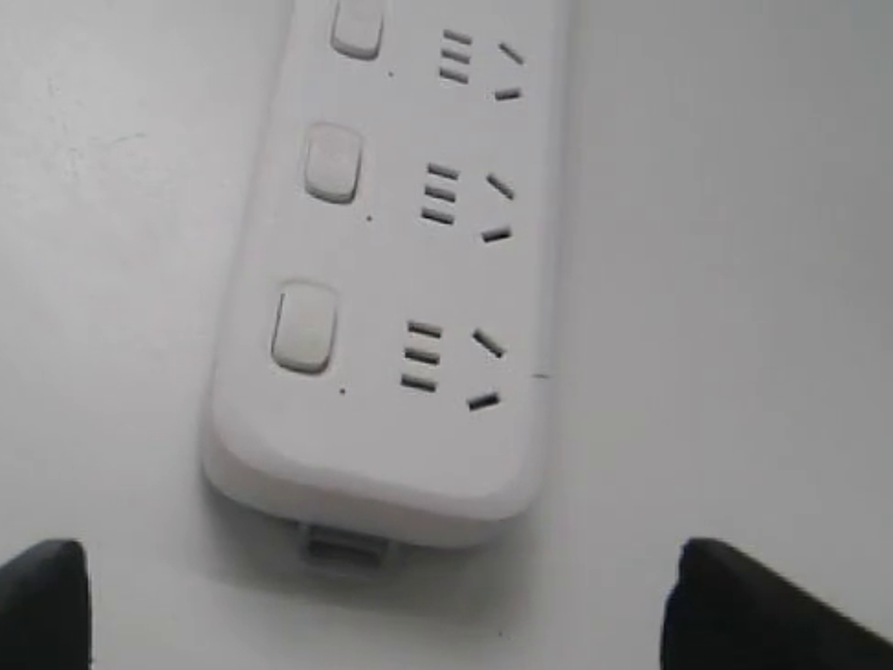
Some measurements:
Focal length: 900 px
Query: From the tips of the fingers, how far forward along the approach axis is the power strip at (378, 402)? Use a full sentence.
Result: To be level with the power strip at (378, 402), the gripper must still advance 0.066 metres.
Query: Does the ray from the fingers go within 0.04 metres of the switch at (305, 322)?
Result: yes
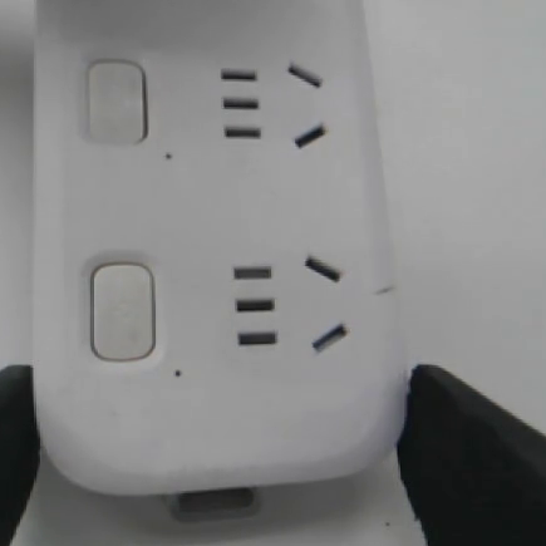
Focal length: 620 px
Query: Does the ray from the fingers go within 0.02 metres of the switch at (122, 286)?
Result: no
